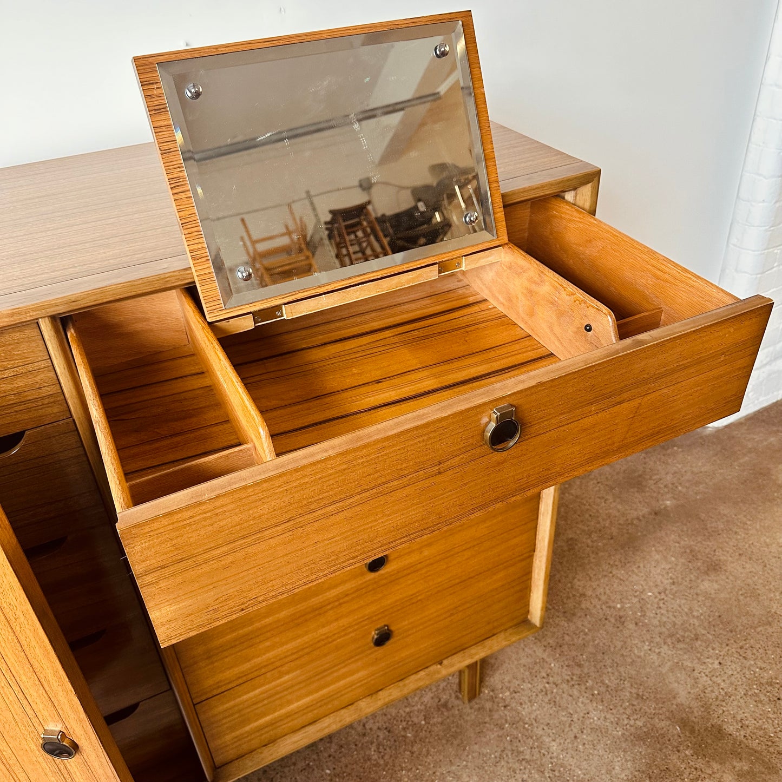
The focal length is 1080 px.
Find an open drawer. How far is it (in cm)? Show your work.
Position in the image: (392, 409)
Edge pixels: (115, 490), (767, 302)
Apparent size = √((767 − 115)² + (490 − 302)²) = 679 px
Physical size ≈ 64.5 cm
Depth = focal length × physical size ÷ apparent size = 1080 × 64.5 ÷ 679 = 102.6 cm
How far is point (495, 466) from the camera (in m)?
0.984
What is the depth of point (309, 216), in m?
1.023
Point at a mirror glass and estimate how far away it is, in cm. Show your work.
Position in the image: (332, 156)
Edge pixels: (188, 177), (479, 135)
Apparent size = √((479 − 188)² + (177 − 135)²) = 294 px
Physical size ≈ 27.9 cm
Depth = focal length × physical size ÷ apparent size = 1080 × 27.9 ÷ 294 = 102.5 cm
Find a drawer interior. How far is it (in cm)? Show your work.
Position in the image: (352, 353)
Edge pixels: (98, 418), (708, 282)
Apparent size = √((708 − 98)² + (418 − 282)²) = 625 px
Physical size ≈ 63.7 cm
Depth = focal length × physical size ÷ apparent size = 1080 × 63.7 ÷ 625 = 110.1 cm
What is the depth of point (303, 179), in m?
1.016
